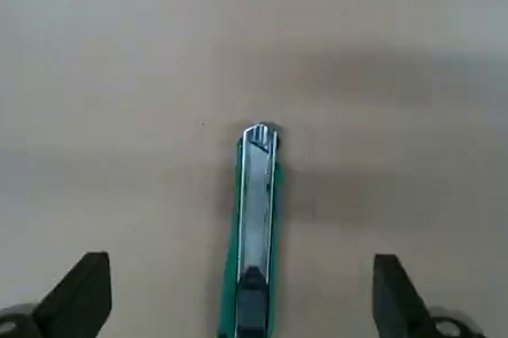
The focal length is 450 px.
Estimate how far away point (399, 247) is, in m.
0.307
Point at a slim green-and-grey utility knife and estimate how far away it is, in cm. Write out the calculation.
Position in the image: (249, 285)
Edges: (229, 244), (276, 249)
Size in the image = √((276 − 229)² + (249 − 244)²) = 47 px
Physical size ≈ 3.1 cm
Depth = focal length × physical size ÷ size in the image = 450 × 3.1 ÷ 47 = 29.7 cm
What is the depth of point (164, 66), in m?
0.285
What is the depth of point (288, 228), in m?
0.304
